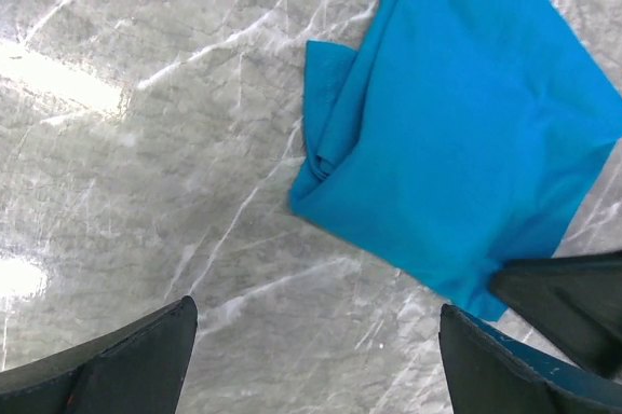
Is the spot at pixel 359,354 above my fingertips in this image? no
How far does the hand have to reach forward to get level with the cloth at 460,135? 6.3 inches
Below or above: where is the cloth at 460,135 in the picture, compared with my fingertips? above
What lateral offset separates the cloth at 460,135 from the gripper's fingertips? right: 3.4 inches
